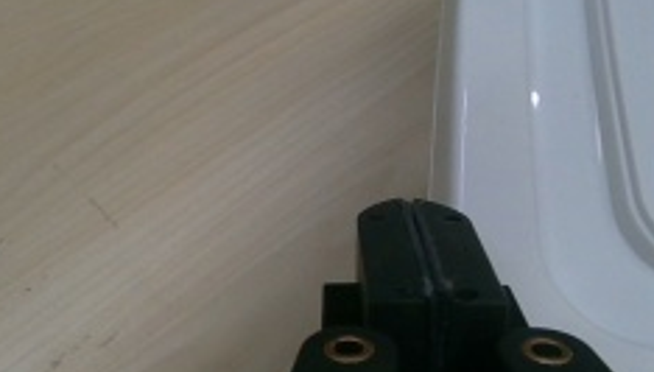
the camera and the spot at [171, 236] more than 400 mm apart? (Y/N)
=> N
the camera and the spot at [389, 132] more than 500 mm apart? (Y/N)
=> N
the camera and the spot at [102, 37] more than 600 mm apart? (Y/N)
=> N
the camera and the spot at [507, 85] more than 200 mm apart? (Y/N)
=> N
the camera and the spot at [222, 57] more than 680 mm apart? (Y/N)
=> N
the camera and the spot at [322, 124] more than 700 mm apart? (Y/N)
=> N
